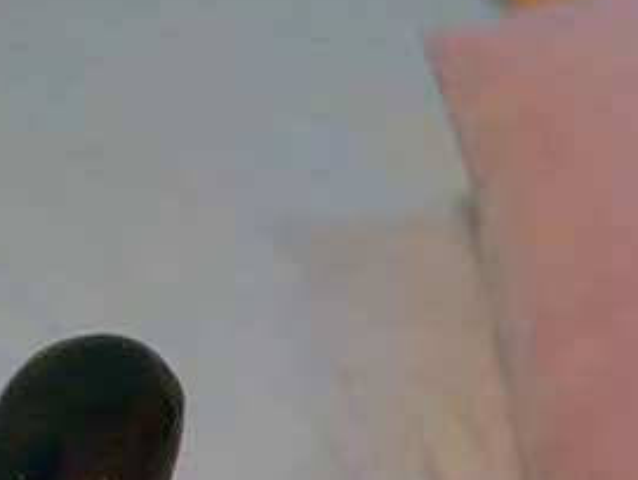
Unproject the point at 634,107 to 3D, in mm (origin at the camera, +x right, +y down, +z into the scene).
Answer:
(106, -44, 319)

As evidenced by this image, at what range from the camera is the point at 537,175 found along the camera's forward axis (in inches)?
12.87

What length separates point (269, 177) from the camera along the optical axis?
0.56 m

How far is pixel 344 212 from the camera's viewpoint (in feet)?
1.71

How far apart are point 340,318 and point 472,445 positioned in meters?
0.10

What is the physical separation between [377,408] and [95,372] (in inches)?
12.21

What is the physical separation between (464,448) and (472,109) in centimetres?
13.7

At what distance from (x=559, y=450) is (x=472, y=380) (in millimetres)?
159

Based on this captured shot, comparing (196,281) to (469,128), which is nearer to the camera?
(469,128)

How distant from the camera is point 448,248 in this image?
0.49 metres

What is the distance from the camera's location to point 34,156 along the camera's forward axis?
24.06 inches

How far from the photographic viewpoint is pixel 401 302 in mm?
453

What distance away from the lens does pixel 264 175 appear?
0.57m

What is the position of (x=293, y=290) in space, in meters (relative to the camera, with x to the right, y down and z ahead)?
(-0.012, 0.026, 0.470)

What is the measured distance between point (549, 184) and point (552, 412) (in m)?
0.09

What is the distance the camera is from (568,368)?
0.26 meters

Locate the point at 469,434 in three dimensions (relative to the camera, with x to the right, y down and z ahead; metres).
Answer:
(0.061, 0.078, 0.378)

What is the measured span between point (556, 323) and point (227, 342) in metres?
0.20

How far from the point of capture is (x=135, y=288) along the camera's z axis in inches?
19.12
